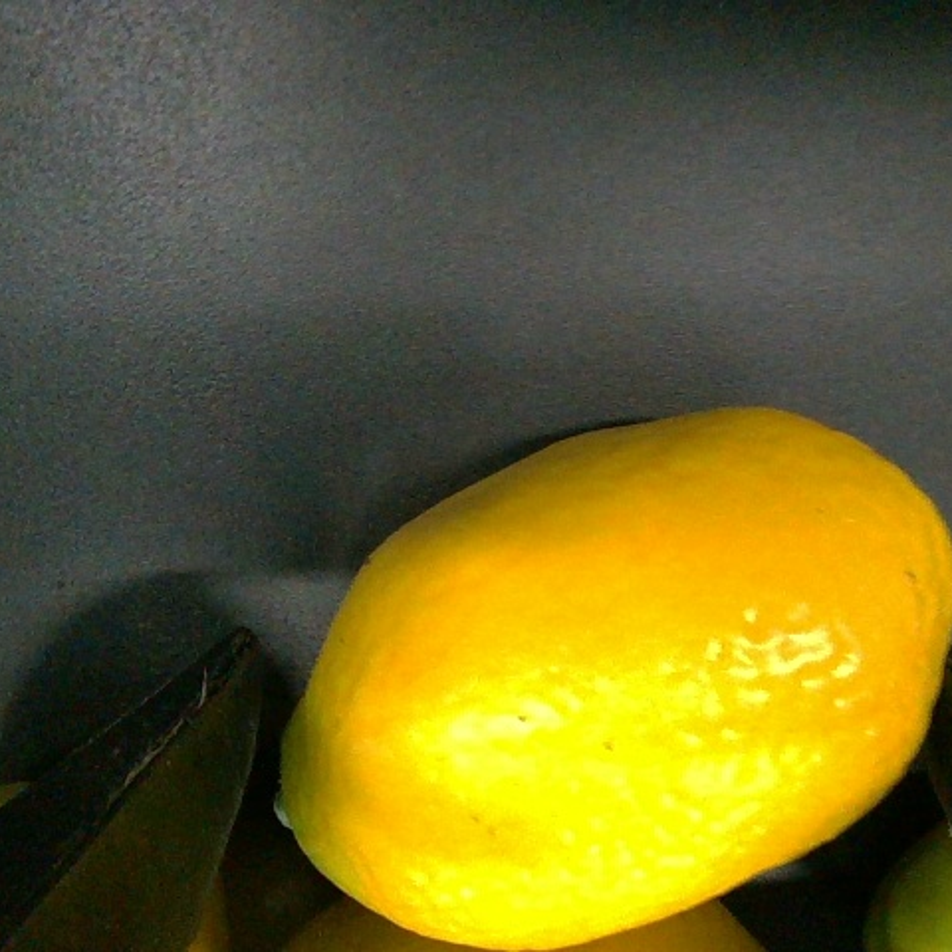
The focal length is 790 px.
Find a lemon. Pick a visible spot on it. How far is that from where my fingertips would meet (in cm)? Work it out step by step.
Where the fingertips would meet: at (582, 662), depth ≈ 10.0 cm
Lemon: at (619, 675), depth ≈ 7.3 cm
Forward = object depth - fingertip depth = 7.3 - 10.0 = -2.7 cm
Right of the fingertips ≈ 0.1 cm
Down from the fingertips ≈ -0.5 cm
Distance = sqrt(forward^2 + right^2 + down^2) = sqrt((-2.7)^2 + 0.1^2 + (-0.5)^2) = 2.7 cm
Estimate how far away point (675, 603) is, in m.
0.074
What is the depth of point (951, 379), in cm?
11.8
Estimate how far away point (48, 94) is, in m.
0.101
